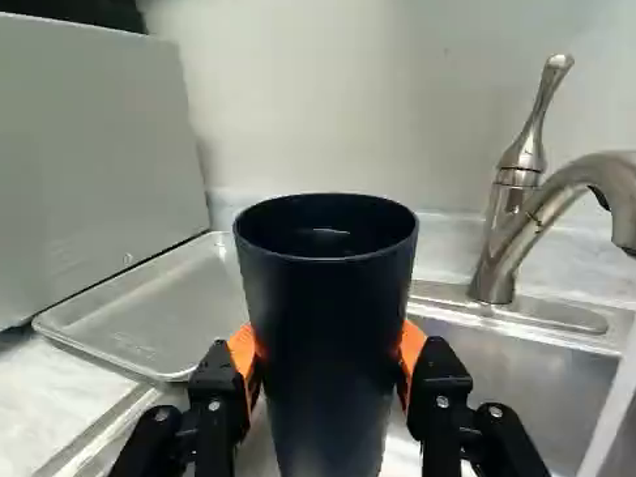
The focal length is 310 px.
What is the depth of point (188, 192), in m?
0.527
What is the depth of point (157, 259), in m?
0.493
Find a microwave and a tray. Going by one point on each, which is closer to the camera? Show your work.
Microwave: pixel (47, 169), depth ≈ 33.6 cm
Tray: pixel (149, 322), depth ≈ 39.3 cm
Comparison: 33.6 < 39.3
Closer to the camera: microwave
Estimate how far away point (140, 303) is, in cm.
43.5
